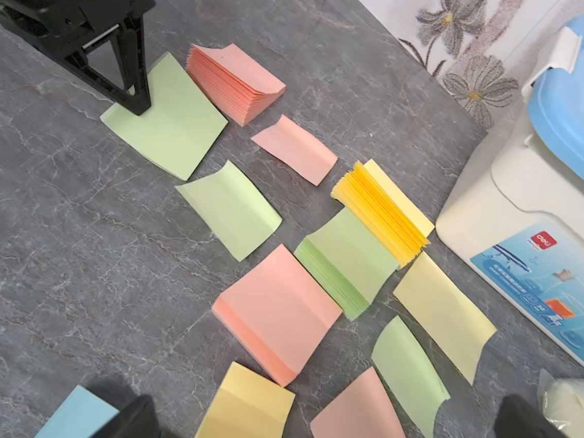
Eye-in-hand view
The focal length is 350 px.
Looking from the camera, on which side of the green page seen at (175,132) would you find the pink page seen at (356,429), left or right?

Right.

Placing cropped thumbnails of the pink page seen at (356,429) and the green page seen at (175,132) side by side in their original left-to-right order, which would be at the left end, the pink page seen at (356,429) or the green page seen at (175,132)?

The green page.

